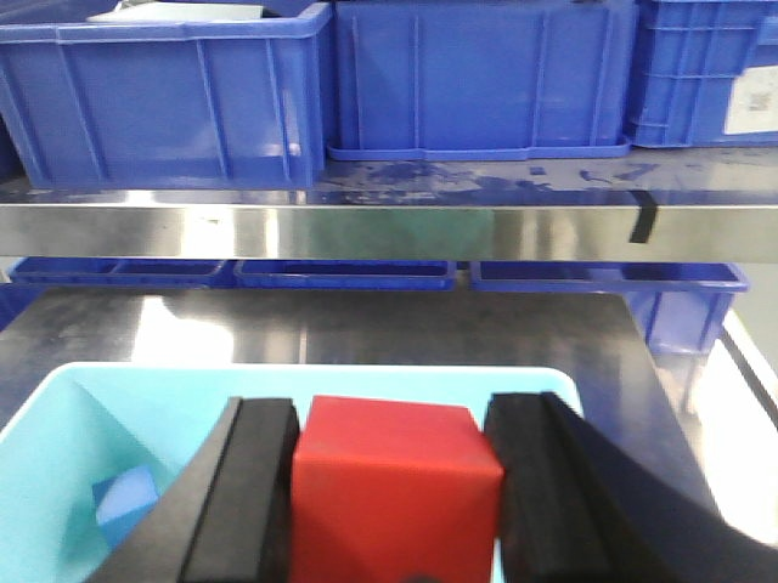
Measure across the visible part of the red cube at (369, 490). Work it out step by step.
Physical span ≈ 3.3 cm
Edge pixels: (292, 489), (500, 492)
Span in the image = sqrt((500 - 292)^2 + (492 - 489)^2) = 208 px
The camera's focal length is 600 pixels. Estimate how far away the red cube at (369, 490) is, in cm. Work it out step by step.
Distance = focal length * physical span / span in the image = 600 * 3.3 / 208 = 9.5 cm
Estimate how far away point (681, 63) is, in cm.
66.9
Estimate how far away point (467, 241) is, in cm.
57.6
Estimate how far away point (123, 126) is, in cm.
61.8
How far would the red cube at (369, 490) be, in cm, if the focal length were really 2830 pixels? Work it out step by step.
Distance = focal length * physical span / span in the image = 2830 * 3.3 / 208 = 44.9 cm
